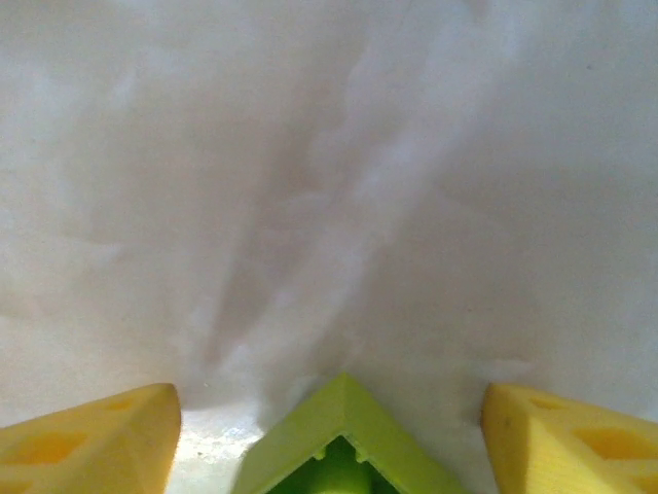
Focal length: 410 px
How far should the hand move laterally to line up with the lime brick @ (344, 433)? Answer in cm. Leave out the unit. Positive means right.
0.2
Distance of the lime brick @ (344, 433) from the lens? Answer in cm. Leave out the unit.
6.9
